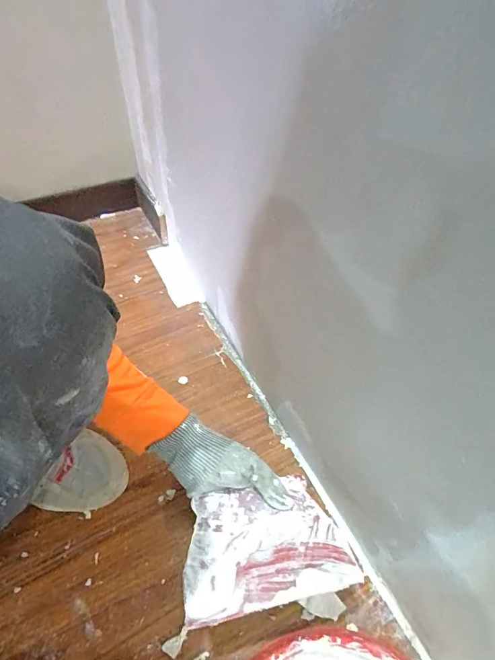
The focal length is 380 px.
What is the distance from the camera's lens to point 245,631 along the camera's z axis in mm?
444

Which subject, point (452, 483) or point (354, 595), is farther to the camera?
point (354, 595)

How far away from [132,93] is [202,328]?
468mm

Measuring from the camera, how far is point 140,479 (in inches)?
21.23

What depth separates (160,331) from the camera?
711 mm

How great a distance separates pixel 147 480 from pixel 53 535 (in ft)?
0.433

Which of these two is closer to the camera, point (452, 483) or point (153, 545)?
point (452, 483)

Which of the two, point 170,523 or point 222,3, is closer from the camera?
point 222,3

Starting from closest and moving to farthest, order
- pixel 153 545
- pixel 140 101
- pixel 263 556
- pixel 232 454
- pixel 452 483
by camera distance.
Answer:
pixel 452 483
pixel 263 556
pixel 232 454
pixel 153 545
pixel 140 101

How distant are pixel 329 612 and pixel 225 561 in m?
0.173

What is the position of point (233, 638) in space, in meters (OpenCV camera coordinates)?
(-0.016, 0.357, 0.439)

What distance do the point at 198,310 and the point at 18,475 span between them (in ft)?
1.914

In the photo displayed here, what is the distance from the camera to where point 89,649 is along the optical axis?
0.426 metres

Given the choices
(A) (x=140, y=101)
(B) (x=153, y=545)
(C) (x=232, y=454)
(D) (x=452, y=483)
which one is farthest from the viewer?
(A) (x=140, y=101)

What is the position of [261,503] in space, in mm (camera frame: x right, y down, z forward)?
(16, 199, 436)

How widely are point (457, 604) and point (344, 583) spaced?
10.4cm

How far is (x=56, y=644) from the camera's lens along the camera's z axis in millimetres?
428

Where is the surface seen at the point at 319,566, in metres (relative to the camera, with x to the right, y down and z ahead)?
(0.073, 0.238, 0.380)

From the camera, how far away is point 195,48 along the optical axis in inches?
18.90

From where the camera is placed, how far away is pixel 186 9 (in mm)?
461

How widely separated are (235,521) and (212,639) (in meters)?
0.146

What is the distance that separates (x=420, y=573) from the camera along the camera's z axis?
39.9cm

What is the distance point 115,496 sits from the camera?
0.504 m
